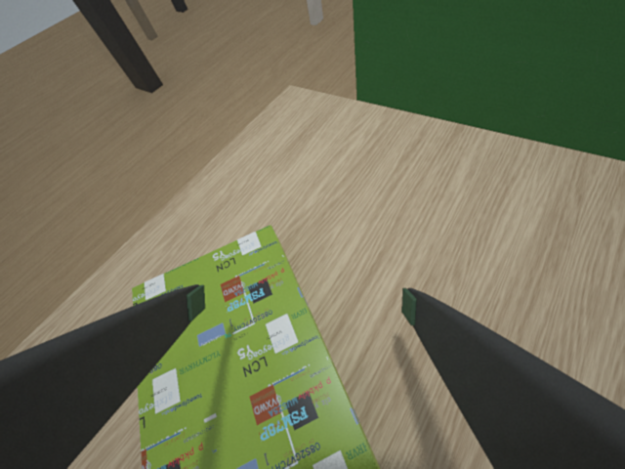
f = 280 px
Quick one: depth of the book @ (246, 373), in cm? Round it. approximately 18 cm
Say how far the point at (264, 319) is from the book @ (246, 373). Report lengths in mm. approximately 34 mm
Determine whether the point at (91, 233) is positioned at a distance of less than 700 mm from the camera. no
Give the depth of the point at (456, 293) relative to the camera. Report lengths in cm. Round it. approximately 21 cm
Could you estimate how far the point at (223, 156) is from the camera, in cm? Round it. approximately 34 cm
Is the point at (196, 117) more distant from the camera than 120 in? no
